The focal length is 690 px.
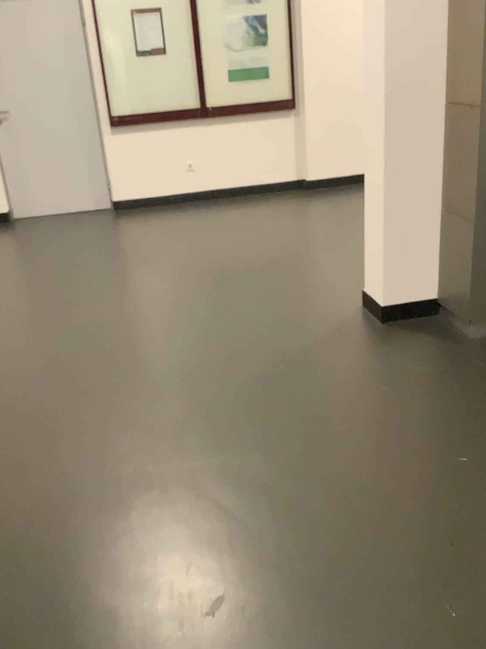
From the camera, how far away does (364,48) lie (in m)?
3.49

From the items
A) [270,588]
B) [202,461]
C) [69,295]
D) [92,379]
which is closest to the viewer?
[270,588]

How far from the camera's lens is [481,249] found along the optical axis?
3330mm

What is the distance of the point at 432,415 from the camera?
277cm

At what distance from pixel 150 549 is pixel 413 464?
98 cm

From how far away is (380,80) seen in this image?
3.41m

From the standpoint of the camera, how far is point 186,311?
159 inches

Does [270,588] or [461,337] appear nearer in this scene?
[270,588]

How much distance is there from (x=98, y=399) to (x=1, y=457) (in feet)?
1.74

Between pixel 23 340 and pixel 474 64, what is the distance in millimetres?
2686

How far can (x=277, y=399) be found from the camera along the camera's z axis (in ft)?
9.78

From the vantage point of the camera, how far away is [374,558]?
202 cm

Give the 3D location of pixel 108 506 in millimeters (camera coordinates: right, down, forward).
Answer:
(-465, 628, 2375)

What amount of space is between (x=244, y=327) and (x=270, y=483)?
1.42 m

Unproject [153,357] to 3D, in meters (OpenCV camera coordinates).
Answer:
(-0.45, 0.16, 3.49)

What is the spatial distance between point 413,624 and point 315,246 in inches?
138

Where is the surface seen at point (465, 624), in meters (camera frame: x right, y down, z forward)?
(0.57, 0.77, 1.77)

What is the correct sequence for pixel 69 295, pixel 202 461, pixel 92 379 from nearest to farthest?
pixel 202 461 → pixel 92 379 → pixel 69 295

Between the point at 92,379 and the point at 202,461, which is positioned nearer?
the point at 202,461

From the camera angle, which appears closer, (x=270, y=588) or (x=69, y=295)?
(x=270, y=588)

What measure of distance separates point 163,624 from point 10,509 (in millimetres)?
824

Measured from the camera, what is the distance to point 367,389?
3.01 m

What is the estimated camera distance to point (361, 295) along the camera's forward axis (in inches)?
162
